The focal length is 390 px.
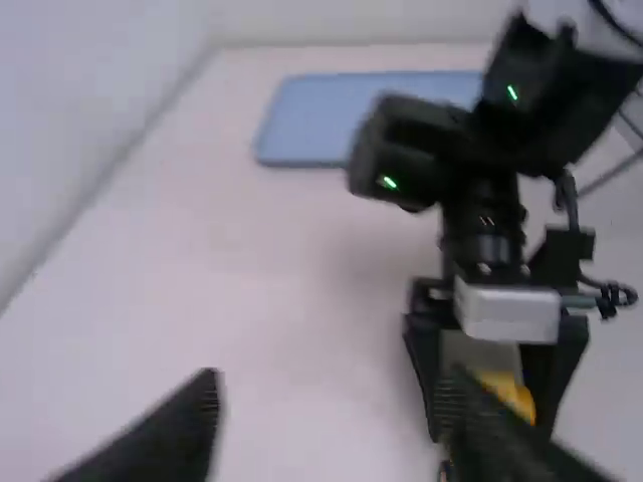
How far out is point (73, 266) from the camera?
385 mm

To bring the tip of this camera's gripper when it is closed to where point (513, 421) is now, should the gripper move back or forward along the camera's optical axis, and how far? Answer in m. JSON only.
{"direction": "back", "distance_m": 0.030}

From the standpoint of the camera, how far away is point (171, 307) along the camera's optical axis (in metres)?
0.343

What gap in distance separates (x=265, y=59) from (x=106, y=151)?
0.363 m

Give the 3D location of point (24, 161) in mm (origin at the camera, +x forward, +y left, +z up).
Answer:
(402, 317, 87)

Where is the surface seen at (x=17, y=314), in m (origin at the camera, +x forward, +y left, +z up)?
(0.346, 0.279, -0.062)

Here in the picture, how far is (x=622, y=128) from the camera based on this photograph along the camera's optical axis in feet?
1.659

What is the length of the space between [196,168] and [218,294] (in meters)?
0.213

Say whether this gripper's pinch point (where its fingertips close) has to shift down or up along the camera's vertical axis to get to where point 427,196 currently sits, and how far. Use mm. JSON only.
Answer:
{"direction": "up", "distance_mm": 65}

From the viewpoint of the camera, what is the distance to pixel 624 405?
26.8 cm

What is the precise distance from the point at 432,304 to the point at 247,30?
0.753 m

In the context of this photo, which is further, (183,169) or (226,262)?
(183,169)

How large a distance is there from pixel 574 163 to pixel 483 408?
19.5 cm

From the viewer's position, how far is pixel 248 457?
0.255 m

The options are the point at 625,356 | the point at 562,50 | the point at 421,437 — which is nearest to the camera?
the point at 562,50

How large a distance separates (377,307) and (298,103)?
388mm

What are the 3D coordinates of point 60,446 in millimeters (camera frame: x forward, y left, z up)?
(265, 184, -138)

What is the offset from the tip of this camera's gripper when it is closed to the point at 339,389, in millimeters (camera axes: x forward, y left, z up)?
(190, -6, -71)

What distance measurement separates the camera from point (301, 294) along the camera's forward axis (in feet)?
1.140

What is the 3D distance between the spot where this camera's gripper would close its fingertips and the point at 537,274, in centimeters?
14.3

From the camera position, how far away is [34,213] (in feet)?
1.366

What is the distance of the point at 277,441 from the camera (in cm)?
26.1

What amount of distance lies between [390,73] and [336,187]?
0.324m

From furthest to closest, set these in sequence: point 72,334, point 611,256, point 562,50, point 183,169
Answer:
point 183,169, point 611,256, point 72,334, point 562,50

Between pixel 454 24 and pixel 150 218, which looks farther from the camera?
pixel 454 24

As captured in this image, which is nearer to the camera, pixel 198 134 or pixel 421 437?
pixel 421 437

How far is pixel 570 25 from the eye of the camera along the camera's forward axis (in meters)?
0.190
